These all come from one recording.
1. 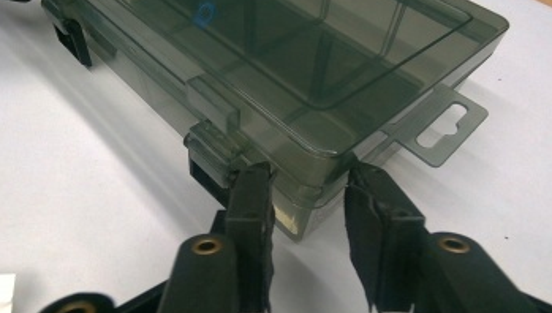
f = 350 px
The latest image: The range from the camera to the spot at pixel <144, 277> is 12.0 cm.
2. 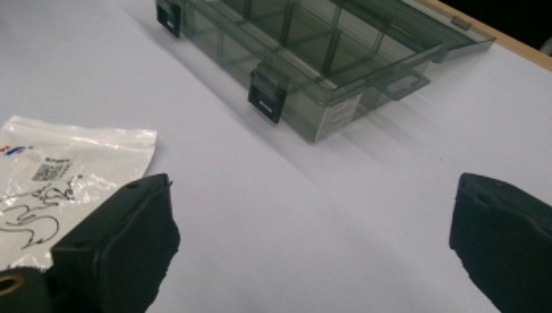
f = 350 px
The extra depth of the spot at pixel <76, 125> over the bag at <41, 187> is 3.2 cm.
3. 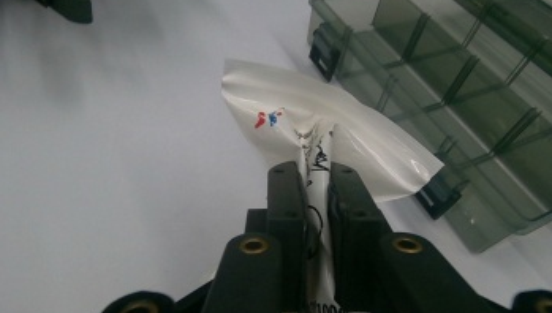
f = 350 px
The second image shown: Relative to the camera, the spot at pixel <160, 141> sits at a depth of 20.1 cm.
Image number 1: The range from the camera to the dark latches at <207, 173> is 11.6 cm.
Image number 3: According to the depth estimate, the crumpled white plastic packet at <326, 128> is 9.7 cm from the camera.
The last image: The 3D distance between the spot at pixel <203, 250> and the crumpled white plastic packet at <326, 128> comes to 10.0 cm.
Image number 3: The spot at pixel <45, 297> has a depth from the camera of 14.8 cm.
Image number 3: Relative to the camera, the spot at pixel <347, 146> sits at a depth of 9.7 cm.
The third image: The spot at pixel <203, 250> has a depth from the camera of 16.6 cm.
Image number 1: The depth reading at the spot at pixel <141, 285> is 11.8 cm.
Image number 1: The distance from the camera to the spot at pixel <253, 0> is 23.2 cm.
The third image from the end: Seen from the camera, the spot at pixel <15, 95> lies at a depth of 16.9 cm.
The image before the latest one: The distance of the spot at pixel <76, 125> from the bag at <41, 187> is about 4.6 cm.
